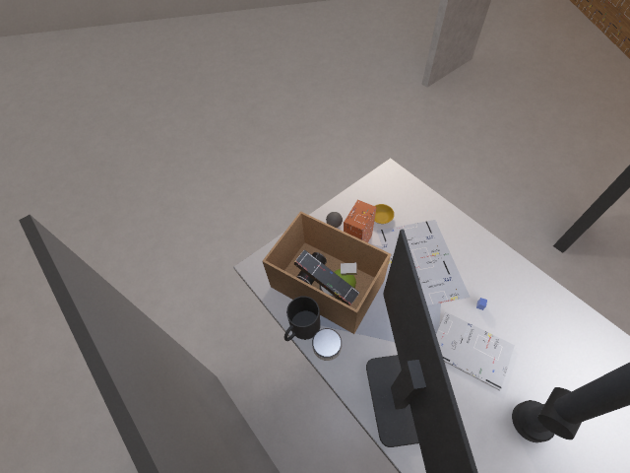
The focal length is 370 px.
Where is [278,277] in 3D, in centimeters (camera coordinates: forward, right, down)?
(107.8, -10.6, 11.8)

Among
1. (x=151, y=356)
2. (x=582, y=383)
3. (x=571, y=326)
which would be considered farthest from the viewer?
(x=571, y=326)

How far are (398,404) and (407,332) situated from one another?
0.690 ft

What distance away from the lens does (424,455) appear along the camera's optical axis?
837 millimetres

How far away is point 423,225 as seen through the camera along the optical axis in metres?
1.29

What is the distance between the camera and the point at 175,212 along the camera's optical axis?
2340 millimetres

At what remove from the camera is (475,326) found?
3.556 feet

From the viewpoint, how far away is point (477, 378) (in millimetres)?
1012

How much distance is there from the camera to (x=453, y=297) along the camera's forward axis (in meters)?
1.15

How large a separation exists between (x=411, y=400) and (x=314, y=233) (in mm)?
549

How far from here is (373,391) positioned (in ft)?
3.28

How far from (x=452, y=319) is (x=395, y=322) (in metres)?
0.24

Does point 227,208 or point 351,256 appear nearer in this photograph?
point 351,256

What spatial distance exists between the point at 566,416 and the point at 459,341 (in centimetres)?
32.1

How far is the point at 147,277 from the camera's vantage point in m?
2.10

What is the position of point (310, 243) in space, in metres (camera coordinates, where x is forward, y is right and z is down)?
(1.254, -0.015, 0.025)

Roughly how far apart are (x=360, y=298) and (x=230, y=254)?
118.5cm

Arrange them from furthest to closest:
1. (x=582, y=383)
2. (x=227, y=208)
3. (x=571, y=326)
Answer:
(x=227, y=208)
(x=571, y=326)
(x=582, y=383)

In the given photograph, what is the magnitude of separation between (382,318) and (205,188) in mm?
1698

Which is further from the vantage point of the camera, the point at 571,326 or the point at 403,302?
the point at 571,326

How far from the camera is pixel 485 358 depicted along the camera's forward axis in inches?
40.74

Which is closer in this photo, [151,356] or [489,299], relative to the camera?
[151,356]

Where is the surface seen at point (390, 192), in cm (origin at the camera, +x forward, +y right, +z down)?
(137.7, 27.7, -16.1)
